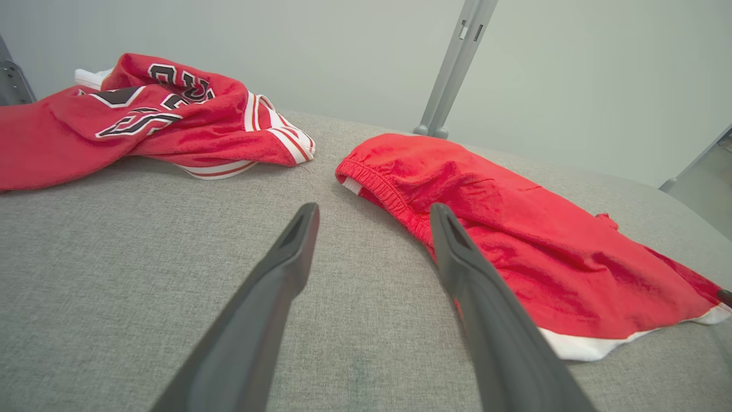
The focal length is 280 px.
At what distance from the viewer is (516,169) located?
39.0 cm

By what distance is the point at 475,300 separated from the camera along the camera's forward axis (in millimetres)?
70

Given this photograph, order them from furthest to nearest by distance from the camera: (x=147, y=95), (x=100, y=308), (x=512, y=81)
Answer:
1. (x=512, y=81)
2. (x=147, y=95)
3. (x=100, y=308)

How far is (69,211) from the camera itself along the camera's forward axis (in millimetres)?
184

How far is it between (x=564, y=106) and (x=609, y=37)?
0.573 ft

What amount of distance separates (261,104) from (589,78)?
805 millimetres

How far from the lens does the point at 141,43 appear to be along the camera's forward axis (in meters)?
0.52

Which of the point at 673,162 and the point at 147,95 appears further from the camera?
the point at 673,162

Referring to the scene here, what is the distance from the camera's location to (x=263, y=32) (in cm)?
54.1

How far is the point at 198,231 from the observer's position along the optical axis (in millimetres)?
194

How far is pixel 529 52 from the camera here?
0.63 m

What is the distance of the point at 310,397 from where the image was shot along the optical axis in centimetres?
14.4

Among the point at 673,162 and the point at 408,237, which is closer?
the point at 408,237

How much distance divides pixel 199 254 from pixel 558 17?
80.0 centimetres

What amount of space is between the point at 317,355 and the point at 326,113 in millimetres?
583

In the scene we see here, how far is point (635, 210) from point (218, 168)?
540 mm

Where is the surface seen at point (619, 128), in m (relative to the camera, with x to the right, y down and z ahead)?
(0.748, -0.198, 0.791)

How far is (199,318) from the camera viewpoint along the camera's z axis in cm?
15.5

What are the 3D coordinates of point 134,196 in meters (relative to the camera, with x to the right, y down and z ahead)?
(-0.175, 0.001, 0.204)

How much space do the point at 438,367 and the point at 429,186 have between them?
0.434 feet

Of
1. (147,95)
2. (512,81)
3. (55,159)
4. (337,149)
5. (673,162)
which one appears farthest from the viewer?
(673,162)

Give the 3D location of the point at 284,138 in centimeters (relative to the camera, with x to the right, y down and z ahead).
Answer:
(-7.4, -5.2, 25.1)

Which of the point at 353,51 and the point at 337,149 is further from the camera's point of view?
the point at 353,51
